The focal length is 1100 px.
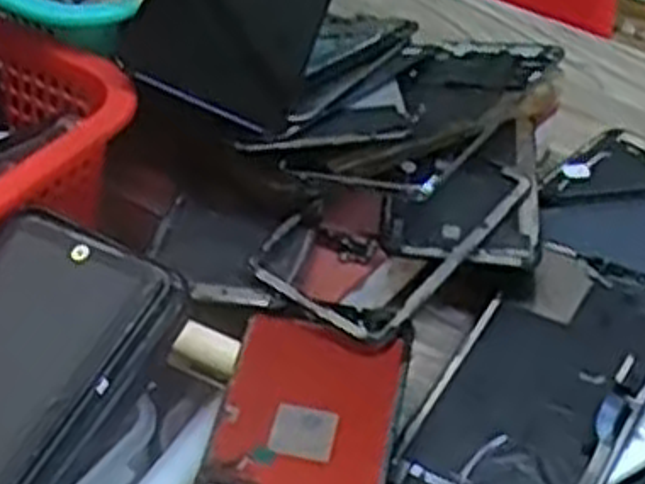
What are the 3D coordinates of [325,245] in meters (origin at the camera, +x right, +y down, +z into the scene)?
(0.001, 0.002, 0.460)

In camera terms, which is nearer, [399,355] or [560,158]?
[399,355]

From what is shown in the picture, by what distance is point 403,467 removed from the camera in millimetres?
411

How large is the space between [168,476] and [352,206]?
15.8 centimetres

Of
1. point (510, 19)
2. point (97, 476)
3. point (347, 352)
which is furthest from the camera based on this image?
point (510, 19)

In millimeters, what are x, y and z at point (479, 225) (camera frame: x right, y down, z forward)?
(67, -7, 472)

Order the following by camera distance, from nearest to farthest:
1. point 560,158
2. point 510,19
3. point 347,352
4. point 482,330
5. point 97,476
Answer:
point 97,476 → point 347,352 → point 482,330 → point 560,158 → point 510,19

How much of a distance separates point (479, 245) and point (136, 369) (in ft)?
0.562

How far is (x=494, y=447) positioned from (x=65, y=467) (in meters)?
0.167

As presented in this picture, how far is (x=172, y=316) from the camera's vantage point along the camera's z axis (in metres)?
0.361

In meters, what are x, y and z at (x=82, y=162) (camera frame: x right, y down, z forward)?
(-0.094, -0.031, 0.428)

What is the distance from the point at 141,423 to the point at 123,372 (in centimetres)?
2.5

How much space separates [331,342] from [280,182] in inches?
3.11

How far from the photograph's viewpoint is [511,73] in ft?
1.738

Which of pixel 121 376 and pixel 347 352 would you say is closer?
pixel 121 376

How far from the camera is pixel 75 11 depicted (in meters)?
0.459

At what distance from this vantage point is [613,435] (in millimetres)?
412

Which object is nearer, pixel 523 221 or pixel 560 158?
pixel 523 221

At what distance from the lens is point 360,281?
45.5 centimetres

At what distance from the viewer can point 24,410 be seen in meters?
0.334

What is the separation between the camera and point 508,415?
16.80 inches

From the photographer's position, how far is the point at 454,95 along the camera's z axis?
514 mm

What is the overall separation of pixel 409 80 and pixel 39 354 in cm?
24.4
